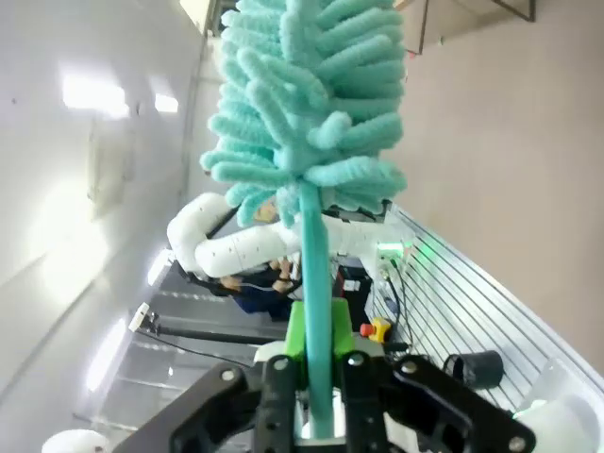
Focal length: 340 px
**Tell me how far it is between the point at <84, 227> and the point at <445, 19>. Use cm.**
approximately 285.8 centimeters

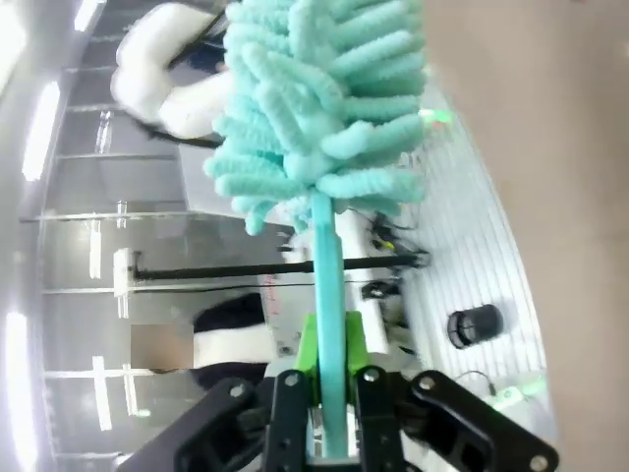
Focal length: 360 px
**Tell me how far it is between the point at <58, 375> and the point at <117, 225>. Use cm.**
approximately 123.4 centimeters

